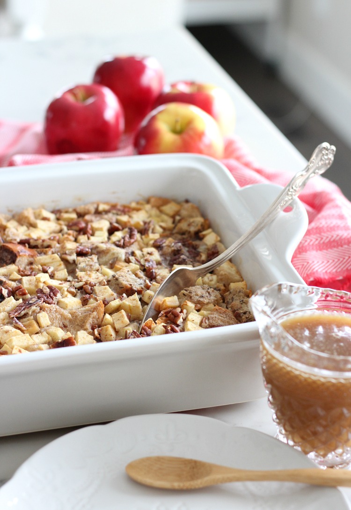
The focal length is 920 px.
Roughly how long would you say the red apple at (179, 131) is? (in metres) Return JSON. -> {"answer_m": 0.078}
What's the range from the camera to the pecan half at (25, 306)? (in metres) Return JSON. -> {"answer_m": 0.668}
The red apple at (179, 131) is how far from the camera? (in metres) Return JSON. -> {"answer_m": 0.887}
